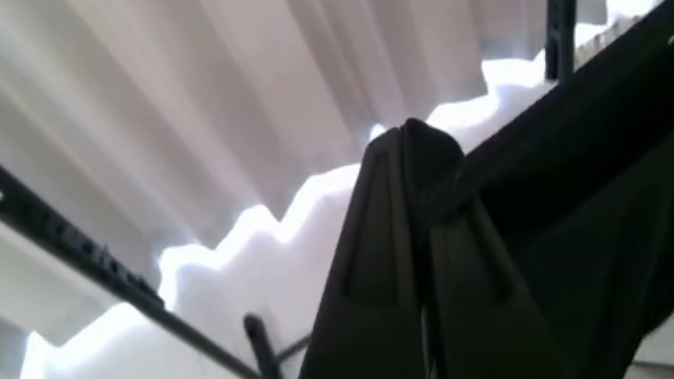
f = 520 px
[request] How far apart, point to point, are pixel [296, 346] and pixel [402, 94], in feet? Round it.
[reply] 2ft
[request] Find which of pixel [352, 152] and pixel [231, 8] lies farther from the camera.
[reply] pixel [352, 152]
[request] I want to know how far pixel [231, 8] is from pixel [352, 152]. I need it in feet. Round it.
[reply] 2ft
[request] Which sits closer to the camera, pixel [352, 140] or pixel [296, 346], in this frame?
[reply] pixel [296, 346]
